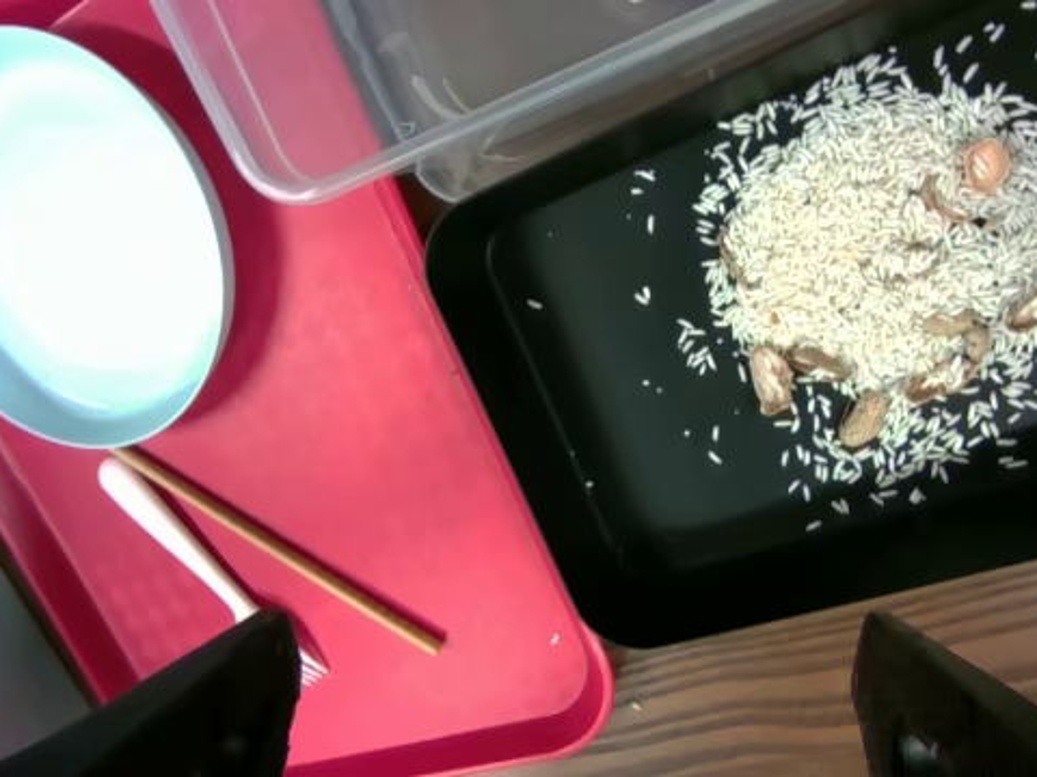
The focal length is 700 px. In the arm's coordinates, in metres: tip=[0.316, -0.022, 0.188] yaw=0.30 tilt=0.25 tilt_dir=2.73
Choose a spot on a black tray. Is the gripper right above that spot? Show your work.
Black tray: at (694, 560)
Where the gripper would land: (672, 350)
Gap right in the image ~ 0.012 m
Gap up in the image ~ -0.092 m
Image right, in the arm's axes = (cos(yaw), sin(yaw)) = (cos(0.30), sin(0.30)) = (0.955, 0.296)
Image up, in the arm's axes = (-sin(yaw), cos(yaw)) = (-0.296, 0.955)
Move = gap right * image right + gap up * image up = 0.012 * (0.955, 0.296) + (-0.092) * (-0.296, 0.955) = (0.039, -0.084) m
New position = tip + move = (0.316, -0.022) + (0.039, -0.084) = (0.355, -0.106) m
Distance to move = sqrt(0.039**2 + (-0.084)**2) = 0.093 m
Lined up (within 0.02 m)? 0.093 >= 0.02, so no
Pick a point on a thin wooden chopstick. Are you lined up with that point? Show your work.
Thin wooden chopstick: at (128, 454)
Where the gripper would land: (672, 350)
Gap right in the image ~ -0.268 m
Gap up in the image ~ -0.065 m
Image right, in the arm's axes = (cos(yaw), sin(yaw)) = (cos(0.30), sin(0.30)) = (0.955, 0.296)
Image up, in the arm's axes = (-sin(yaw), cos(yaw)) = (-0.296, 0.955)
Move = gap right * image right + gap up * image up = -0.268 * (0.955, 0.296) + (-0.065) * (-0.296, 0.955) = (-0.237, -0.141) m
New position = tip + move = (0.316, -0.022) + (-0.237, -0.141) = (0.079, -0.163) m
Distance to move = sqrt((-0.237)**2 + (-0.141)**2) = 0.276 m
Lined up (within 0.02 m)? 0.276 >= 0.02, so no
